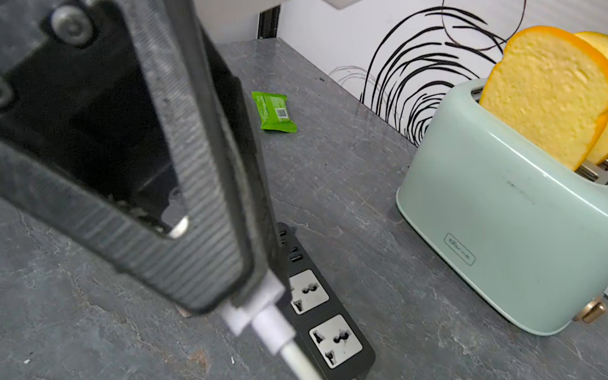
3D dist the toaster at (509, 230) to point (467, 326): 4.1in.
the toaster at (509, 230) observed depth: 13.4in.
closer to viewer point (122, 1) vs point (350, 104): Point (122, 1).
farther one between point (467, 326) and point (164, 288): Point (467, 326).
